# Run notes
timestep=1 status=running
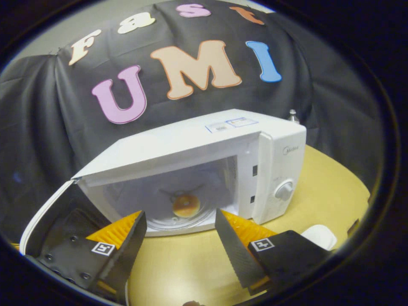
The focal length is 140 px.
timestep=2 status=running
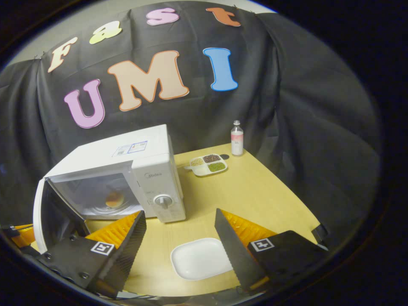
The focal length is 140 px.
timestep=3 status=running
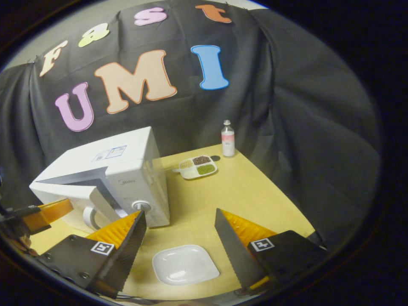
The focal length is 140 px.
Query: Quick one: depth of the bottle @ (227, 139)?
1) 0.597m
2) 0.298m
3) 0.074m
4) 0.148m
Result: 1) 0.597m
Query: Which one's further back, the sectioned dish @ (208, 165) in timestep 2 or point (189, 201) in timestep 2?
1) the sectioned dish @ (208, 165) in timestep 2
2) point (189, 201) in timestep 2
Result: 1) the sectioned dish @ (208, 165) in timestep 2
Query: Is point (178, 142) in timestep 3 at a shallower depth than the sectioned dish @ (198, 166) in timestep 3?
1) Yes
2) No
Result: 2) No
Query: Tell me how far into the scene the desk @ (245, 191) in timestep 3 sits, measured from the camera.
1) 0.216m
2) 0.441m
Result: 2) 0.441m
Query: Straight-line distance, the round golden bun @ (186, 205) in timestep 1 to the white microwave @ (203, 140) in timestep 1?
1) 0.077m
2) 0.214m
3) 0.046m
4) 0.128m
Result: 2) 0.214m
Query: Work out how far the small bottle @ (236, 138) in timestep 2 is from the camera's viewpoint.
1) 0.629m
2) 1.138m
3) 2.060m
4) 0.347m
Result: 1) 0.629m
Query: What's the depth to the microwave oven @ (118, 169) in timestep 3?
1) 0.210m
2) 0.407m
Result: 1) 0.210m
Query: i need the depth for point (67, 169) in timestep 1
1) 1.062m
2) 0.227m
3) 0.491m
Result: 3) 0.491m
